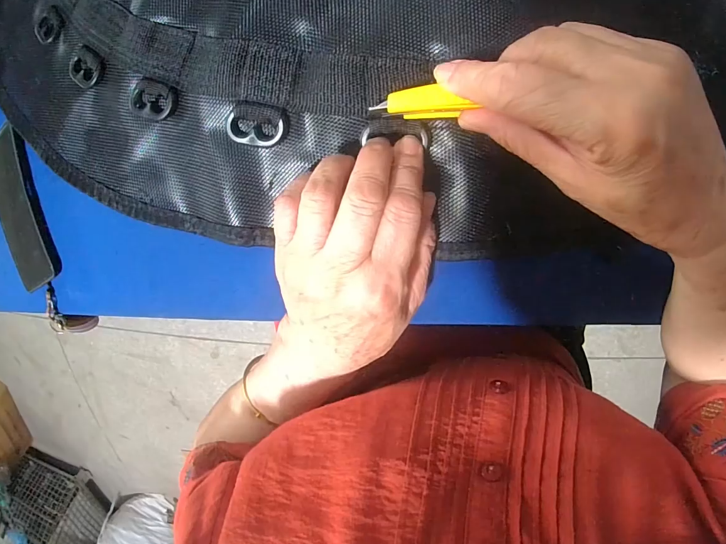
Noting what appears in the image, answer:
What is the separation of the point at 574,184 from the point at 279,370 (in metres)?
0.217

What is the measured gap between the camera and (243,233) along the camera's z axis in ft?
0.817

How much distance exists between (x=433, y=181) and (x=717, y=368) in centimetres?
24.5

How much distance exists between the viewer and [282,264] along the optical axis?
0.217m

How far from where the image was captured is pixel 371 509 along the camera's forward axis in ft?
0.581

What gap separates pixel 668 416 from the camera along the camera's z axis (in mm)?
224

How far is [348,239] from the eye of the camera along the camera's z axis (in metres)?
0.190

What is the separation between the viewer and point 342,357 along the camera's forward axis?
0.763 feet

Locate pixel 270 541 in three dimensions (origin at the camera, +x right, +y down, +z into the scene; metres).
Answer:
(-0.059, 0.143, 0.169)

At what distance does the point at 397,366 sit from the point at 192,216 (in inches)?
8.27

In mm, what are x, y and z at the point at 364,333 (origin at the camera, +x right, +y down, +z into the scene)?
(0, 34, 214)

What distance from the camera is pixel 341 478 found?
192 millimetres

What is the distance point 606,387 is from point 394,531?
1294 mm

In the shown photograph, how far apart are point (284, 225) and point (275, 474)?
14.2 cm

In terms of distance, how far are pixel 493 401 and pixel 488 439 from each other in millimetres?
26

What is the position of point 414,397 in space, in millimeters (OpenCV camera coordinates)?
(30, 78, 229)

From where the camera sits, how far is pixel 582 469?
17.6 centimetres

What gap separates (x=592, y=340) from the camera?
1064mm
